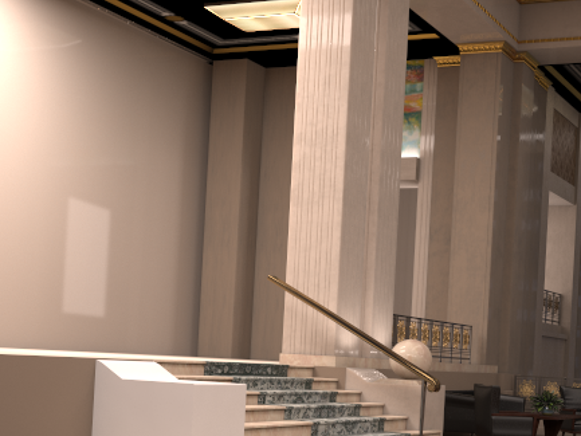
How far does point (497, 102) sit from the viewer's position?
19.4 meters

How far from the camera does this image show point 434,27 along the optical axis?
18946 mm

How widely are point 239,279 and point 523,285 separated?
16.6 feet

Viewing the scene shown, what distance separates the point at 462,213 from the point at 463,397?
14.5ft

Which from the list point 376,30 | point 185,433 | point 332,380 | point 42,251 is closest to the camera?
point 185,433

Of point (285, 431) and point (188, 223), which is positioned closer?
point (285, 431)

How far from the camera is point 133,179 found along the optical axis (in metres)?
20.1

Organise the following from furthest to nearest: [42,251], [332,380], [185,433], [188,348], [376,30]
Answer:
[188,348], [42,251], [376,30], [332,380], [185,433]

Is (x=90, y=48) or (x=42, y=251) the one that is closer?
(x=42, y=251)

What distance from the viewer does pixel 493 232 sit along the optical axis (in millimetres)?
19171

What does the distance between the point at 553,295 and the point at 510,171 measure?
4566 millimetres

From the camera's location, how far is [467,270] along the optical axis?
19218mm

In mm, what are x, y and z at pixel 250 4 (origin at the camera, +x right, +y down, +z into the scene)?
(-605, -3251, 18710)

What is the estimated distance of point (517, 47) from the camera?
65.2ft

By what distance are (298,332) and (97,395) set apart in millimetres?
4963

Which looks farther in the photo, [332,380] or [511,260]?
[511,260]

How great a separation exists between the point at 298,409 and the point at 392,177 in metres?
4.72

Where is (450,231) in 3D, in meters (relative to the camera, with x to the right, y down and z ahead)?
(2.73, 0.23, 20.21)

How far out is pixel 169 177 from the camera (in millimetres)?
21040

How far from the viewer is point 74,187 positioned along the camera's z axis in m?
18.7

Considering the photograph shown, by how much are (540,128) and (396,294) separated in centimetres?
799

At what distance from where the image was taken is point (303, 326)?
14.0m

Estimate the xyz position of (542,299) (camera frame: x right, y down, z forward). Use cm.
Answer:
(472, 152, 2188)
